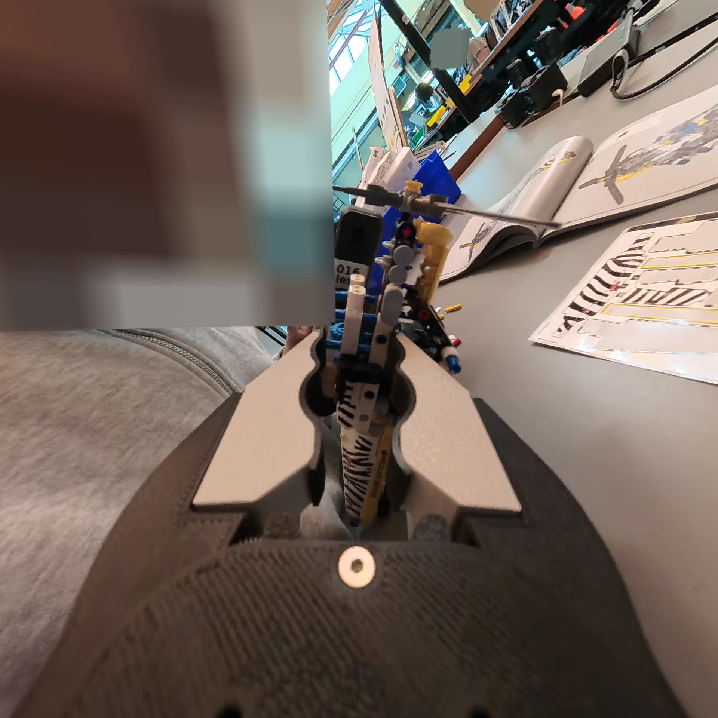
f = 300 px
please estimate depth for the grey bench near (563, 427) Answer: around 0.161 m
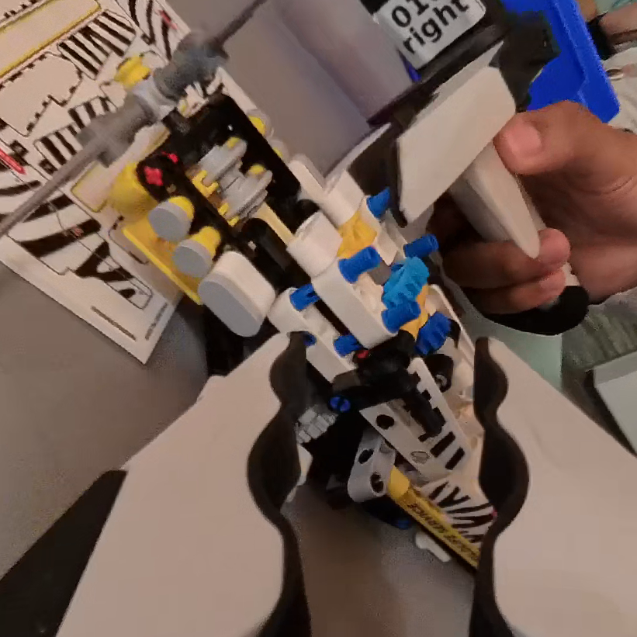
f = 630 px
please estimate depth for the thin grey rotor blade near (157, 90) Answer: around 0.153 m
